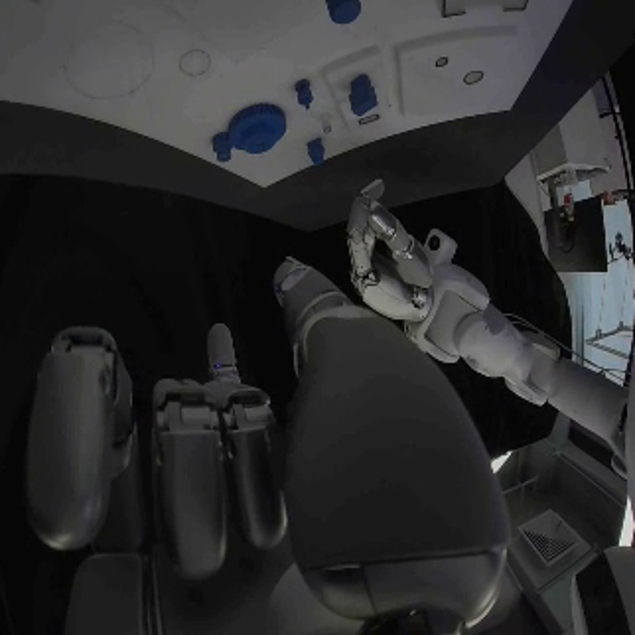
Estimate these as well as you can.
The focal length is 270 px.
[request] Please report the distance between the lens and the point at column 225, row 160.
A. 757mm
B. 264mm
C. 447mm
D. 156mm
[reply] B
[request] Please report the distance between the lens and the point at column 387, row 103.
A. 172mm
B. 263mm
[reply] B
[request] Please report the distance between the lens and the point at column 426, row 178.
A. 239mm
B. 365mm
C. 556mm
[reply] C
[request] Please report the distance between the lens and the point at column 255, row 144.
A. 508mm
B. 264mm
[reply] B
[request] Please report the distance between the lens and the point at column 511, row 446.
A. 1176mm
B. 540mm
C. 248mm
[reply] A
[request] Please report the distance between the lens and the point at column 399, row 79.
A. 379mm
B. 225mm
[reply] B
